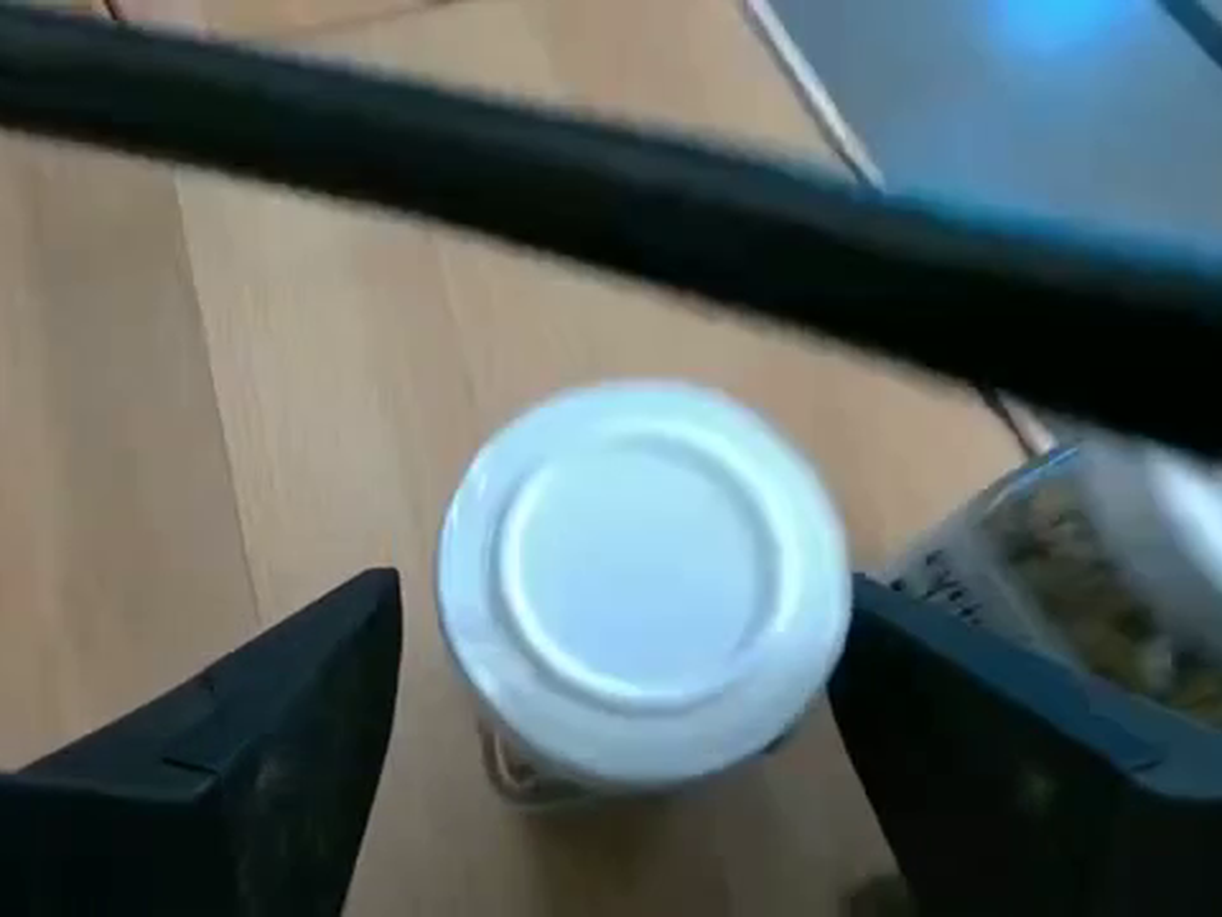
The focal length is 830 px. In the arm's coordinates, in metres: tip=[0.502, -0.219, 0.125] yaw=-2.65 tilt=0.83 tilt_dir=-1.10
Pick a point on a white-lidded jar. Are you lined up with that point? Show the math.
White-lidded jar: at (645, 584)
Going straight down, the gripper lands at: (613, 603)
Offset right in the image ≈ 0.001 m
Offset up in the image ≈ -0.004 m
Image right, in the arm's axes = (cos(yaw), sin(yaw)) = (cos(-2.65), sin(-2.65)) = (-0.882, -0.472)
Image up, in the arm's axes = (-sin(yaw), cos(yaw)) = (0.472, -0.882)
Move = offset right · image right + offset up · image up = 0.001 · (-0.882, -0.472) + (-0.004) · (0.472, -0.882) = (-0.003, 0.003) m
Target = tip + move = (0.502, -0.219) + (-0.003, 0.003) = (0.499, -0.216) m
Distance to move = √((-0.003)² + 0.003²) = 0.004 m
Lined up (within 0.02 m)? 0.004 < 0.02, so yes
